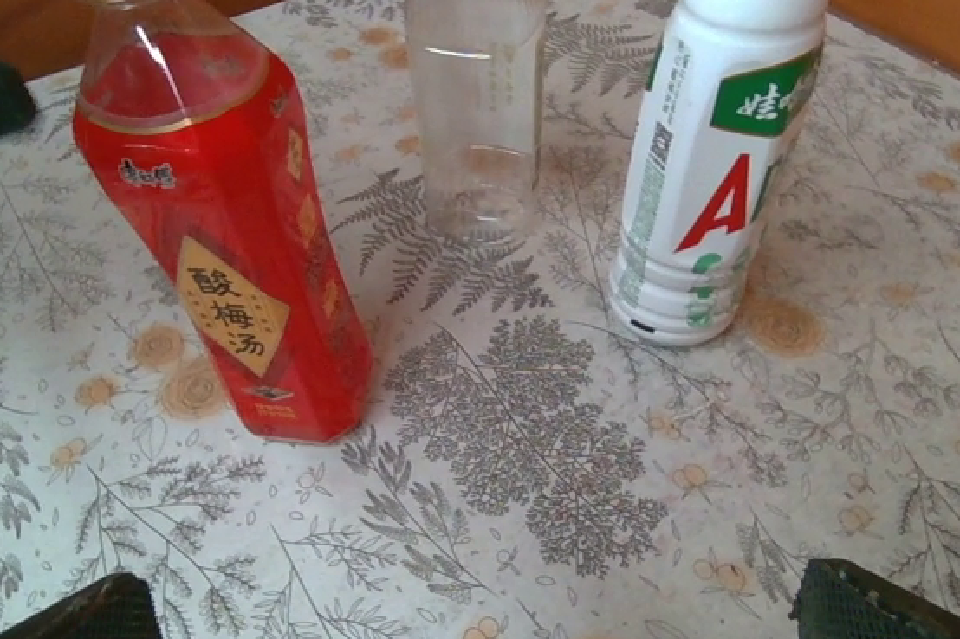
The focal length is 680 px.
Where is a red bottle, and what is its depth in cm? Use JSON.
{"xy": [189, 129], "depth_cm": 18.5}
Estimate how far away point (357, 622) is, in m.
0.273
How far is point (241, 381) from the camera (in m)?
0.283
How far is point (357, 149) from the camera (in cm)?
46.0
